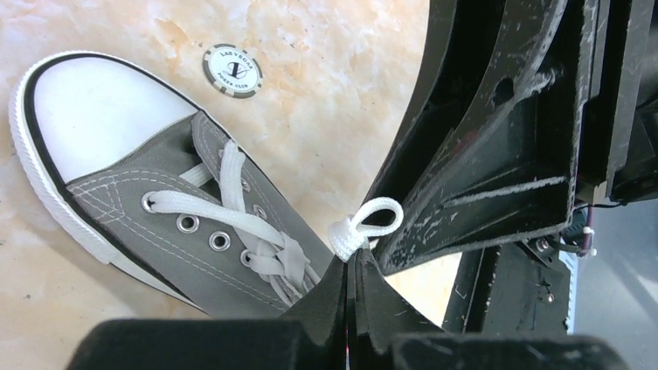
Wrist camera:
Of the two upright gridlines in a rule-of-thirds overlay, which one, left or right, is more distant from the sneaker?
Right
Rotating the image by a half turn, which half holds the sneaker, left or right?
Right
